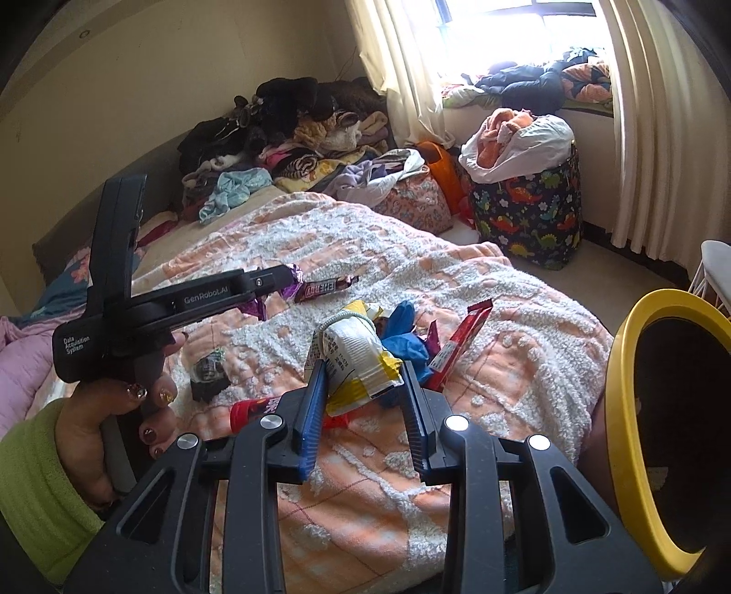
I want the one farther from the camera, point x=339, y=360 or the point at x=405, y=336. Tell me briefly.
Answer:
Looks like the point at x=405, y=336.
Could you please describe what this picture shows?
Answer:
A gripper holds a crumpled yellow and white wrapper above a bed scattered with other wrappers, while a hand holds a second black device and clothes are piled in the background.
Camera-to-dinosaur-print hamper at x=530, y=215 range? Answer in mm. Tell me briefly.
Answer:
886 mm.
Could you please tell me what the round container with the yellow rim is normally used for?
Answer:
Holding rubbish
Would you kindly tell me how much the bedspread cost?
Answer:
Sorry, the photo can't show its price.
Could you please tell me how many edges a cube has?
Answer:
Twelve edges
